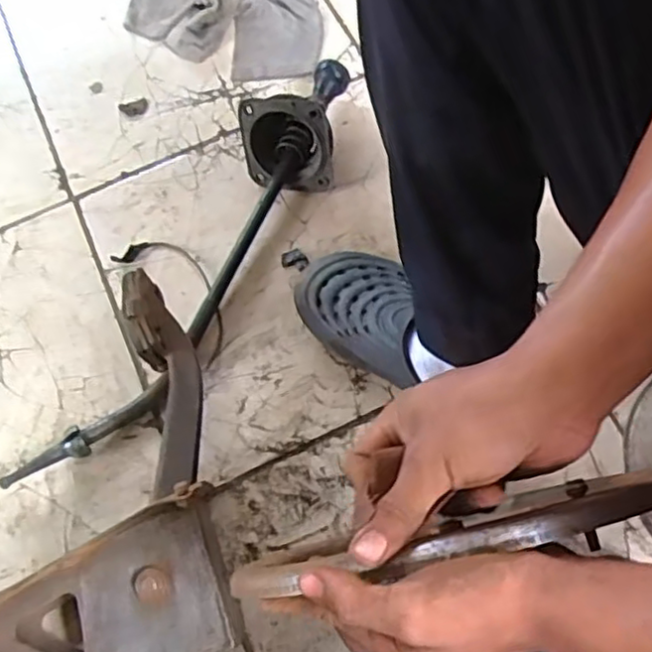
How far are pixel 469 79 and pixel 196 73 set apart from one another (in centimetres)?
54.3

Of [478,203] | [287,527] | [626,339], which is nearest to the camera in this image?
[626,339]

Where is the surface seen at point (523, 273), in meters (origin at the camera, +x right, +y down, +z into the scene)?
(0.150, -0.039, 0.509)

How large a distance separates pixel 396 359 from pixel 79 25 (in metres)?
0.646

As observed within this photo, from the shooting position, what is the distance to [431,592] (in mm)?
296

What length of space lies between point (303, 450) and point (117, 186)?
391 mm

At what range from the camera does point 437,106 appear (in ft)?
1.398

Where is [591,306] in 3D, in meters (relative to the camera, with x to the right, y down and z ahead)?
(0.125, -0.009, 0.313)

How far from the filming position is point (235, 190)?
0.789 metres

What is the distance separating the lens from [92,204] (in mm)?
785

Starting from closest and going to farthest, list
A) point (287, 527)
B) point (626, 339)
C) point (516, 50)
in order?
1. point (626, 339)
2. point (516, 50)
3. point (287, 527)

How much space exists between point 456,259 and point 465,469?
21.7cm

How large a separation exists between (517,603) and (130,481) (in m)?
0.451

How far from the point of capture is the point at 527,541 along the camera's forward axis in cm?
31.7

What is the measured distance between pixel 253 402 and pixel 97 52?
52.6cm

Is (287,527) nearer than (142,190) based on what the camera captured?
Yes

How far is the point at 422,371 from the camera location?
1.922ft

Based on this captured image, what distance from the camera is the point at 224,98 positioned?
0.843 m

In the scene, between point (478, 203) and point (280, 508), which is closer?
point (478, 203)

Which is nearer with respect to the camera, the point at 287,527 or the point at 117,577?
the point at 117,577

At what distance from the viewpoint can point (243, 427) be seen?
0.664 meters

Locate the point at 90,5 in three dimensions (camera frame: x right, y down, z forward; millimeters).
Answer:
(-311, -423, 910)

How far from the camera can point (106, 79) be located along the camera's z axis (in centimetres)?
86.3
